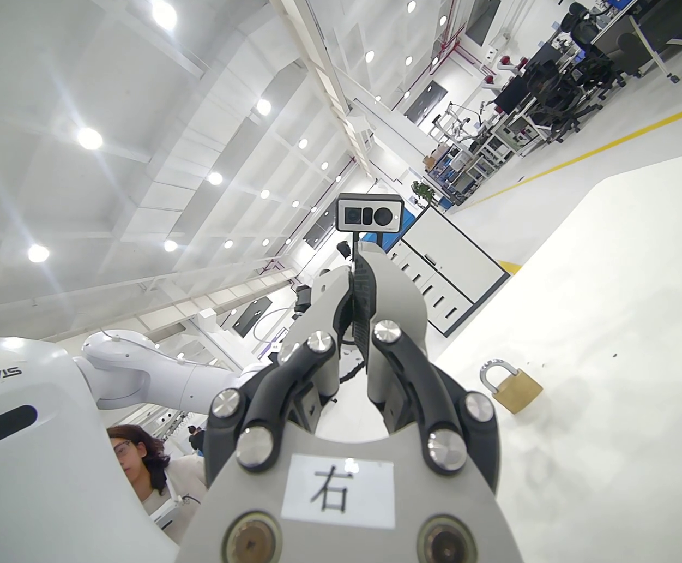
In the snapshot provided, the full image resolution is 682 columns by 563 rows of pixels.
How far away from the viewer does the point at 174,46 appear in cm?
232.3

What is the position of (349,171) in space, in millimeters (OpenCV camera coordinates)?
(311, -2850, 6547)

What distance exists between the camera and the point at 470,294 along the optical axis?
1920 millimetres

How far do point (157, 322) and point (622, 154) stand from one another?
655.5cm

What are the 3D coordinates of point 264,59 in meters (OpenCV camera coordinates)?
(-0.932, -2.749, 3.004)

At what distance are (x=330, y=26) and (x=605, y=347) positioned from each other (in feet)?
14.804

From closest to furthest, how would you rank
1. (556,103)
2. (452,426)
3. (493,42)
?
1. (452,426)
2. (556,103)
3. (493,42)

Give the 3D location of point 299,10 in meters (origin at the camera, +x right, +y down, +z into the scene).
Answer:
(-0.430, -2.839, 2.449)

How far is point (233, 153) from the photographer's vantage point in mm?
3883

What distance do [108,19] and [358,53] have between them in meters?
3.443

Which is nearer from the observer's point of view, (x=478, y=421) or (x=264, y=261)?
(x=478, y=421)

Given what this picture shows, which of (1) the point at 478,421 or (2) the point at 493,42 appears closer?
(1) the point at 478,421

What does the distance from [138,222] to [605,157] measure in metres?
5.224

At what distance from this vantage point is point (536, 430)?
247mm

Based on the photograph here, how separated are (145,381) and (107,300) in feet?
15.029

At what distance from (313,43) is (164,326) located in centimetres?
505.5

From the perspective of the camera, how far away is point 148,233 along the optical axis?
142.44 inches

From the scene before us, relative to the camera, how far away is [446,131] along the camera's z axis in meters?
5.657

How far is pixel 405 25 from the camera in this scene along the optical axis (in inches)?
161.84

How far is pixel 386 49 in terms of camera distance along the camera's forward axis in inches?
169.75

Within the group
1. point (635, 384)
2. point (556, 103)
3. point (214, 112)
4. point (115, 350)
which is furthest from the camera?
point (556, 103)

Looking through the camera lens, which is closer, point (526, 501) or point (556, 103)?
point (526, 501)

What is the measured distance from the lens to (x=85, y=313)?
363.6cm
